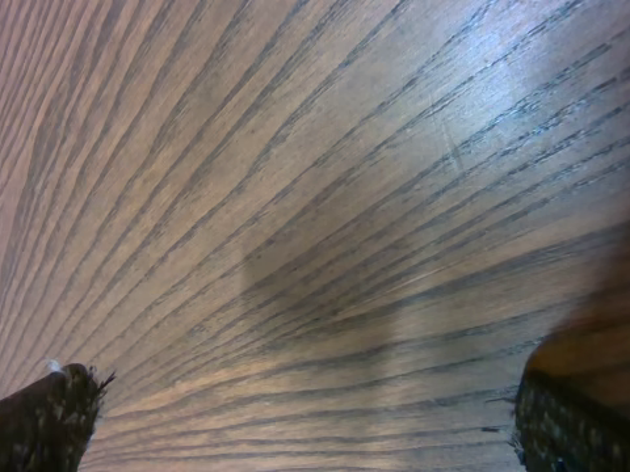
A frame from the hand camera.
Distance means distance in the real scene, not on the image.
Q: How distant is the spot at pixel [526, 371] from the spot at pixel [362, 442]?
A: Around 58 mm.
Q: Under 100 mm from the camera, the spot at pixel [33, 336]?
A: No.
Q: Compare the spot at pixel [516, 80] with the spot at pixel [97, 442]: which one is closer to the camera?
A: The spot at pixel [516, 80].
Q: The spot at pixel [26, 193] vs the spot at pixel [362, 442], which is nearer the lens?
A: The spot at pixel [362, 442].
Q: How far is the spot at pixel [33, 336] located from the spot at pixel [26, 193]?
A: Around 98 mm.
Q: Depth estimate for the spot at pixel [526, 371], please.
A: Around 95 mm.
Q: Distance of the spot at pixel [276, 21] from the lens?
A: Around 101 mm.
